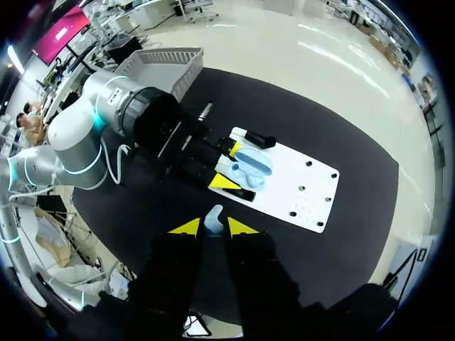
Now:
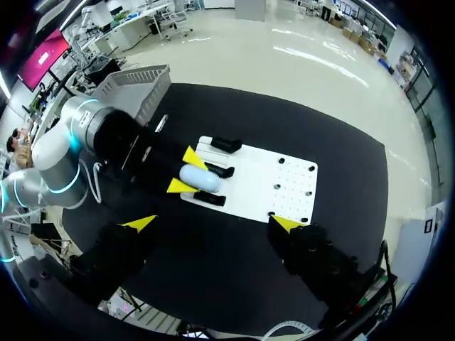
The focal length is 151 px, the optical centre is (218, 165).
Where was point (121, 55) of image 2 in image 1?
[142, 34]
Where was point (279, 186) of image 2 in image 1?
[303, 188]
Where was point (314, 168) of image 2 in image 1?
[336, 175]
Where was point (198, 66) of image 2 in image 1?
[223, 52]
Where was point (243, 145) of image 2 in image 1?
[277, 144]
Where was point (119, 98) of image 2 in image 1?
[144, 76]
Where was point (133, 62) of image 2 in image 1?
[155, 41]
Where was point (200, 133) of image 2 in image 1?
[232, 124]
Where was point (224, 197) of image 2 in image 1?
[254, 193]
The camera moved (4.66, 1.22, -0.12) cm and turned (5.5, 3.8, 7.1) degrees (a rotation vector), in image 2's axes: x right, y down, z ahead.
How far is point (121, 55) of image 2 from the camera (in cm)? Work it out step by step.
Match in image 1: (142, 34)
Lens distortion: too large to triangulate
Estimated depth ≈ 220.2 cm
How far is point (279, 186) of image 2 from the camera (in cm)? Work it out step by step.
Match in image 1: (303, 188)
Lens distortion: too large to triangulate
Estimated depth ≈ 30.1 cm
